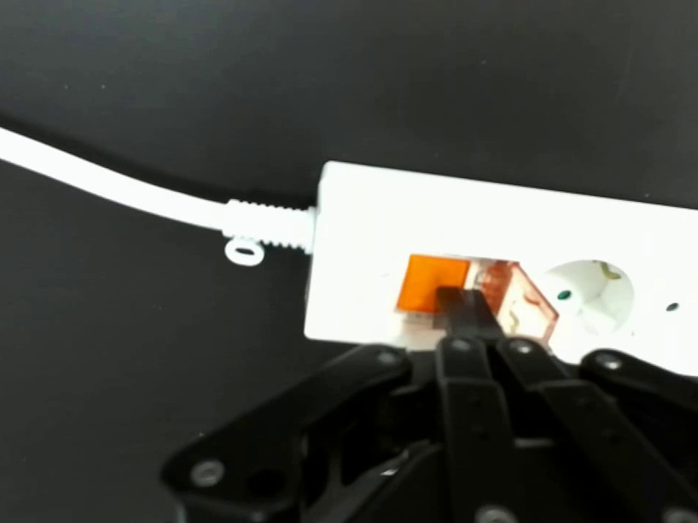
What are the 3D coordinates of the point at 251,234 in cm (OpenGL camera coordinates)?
(-3.5, 1.0, -19.5)

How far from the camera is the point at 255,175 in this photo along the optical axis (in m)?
0.191

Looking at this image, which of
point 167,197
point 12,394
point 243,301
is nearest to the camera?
point 167,197

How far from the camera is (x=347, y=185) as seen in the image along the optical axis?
0.555 ft

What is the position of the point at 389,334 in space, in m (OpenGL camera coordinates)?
(0.014, -0.025, -0.185)

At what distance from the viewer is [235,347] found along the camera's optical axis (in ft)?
0.769

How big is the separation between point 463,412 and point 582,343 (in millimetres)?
113

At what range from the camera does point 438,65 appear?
172 mm

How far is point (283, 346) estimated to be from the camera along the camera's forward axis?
23.4cm

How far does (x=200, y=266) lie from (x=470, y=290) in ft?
0.350

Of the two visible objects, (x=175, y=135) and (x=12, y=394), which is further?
(x=12, y=394)

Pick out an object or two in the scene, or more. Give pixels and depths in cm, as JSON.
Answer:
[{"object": "switch", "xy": [434, 280], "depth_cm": 17.8}, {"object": "sockets", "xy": [595, 298], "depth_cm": 19.3}, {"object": "desk", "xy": [115, 407], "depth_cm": 25.2}, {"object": "strip", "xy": [552, 225], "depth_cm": 17.3}]

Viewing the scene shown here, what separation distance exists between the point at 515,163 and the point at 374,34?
6.8cm

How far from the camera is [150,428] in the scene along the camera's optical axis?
260 millimetres

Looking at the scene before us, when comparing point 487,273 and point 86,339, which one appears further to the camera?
point 86,339

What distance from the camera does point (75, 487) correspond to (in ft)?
0.932

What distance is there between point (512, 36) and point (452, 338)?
10.1 cm

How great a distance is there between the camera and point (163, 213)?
0.191 m
